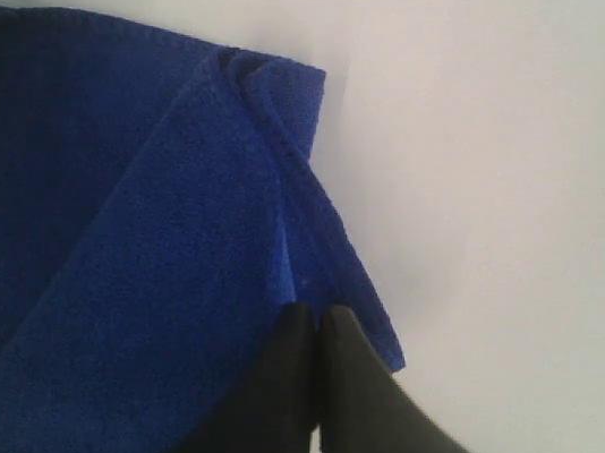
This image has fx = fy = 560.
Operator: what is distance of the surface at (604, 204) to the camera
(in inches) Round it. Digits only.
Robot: 8
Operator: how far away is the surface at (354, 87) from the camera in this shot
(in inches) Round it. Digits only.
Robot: 8
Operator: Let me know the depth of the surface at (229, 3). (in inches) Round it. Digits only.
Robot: 8
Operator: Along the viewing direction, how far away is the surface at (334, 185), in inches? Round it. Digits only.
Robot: 8
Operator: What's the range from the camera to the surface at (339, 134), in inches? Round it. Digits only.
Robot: 8
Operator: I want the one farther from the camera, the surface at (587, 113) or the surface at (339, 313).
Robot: surface at (587, 113)
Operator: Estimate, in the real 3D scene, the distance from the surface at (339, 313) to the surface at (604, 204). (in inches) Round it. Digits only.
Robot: 6
